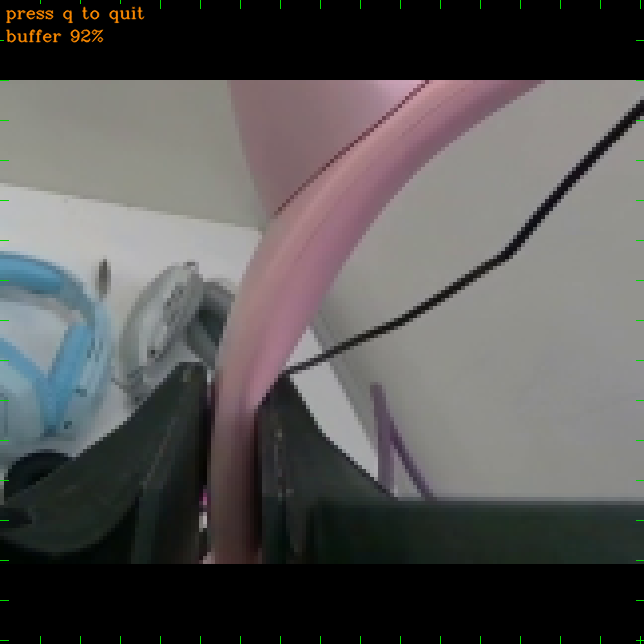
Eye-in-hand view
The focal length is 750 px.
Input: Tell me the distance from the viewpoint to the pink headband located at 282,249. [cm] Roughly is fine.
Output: 12 centimetres
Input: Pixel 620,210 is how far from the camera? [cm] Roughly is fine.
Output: 84 centimetres
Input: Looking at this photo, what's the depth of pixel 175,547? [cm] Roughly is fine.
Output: 10 centimetres
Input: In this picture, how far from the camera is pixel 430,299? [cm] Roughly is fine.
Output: 101 centimetres
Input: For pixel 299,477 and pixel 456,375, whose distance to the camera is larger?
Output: pixel 456,375
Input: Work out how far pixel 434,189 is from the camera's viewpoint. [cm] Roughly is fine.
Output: 102 centimetres
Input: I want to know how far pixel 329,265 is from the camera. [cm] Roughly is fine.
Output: 12 centimetres
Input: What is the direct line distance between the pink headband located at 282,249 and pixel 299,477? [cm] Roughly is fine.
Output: 4 centimetres
